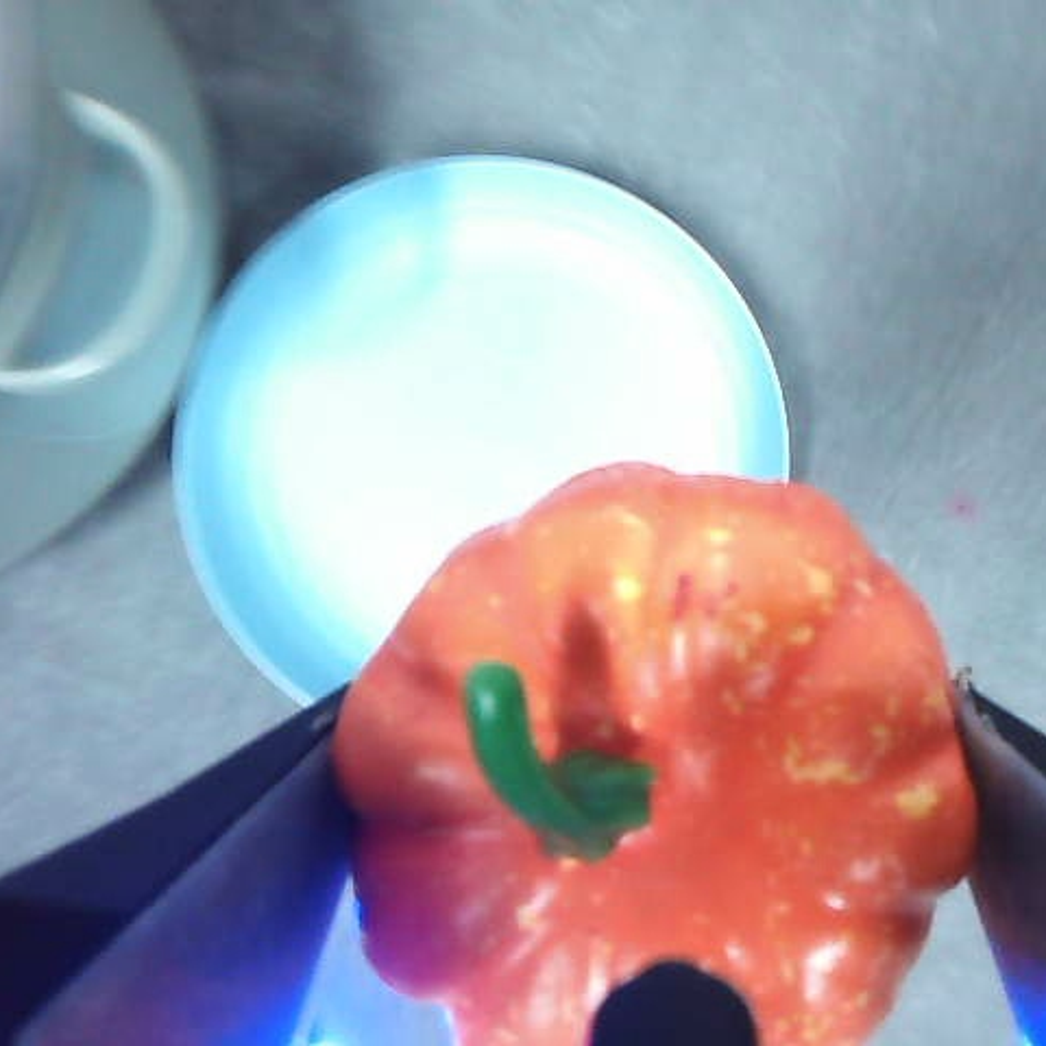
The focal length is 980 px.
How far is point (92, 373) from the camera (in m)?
0.23
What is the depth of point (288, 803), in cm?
10.1
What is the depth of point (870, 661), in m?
0.10
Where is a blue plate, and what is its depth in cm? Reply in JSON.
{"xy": [469, 332], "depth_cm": 34.9}
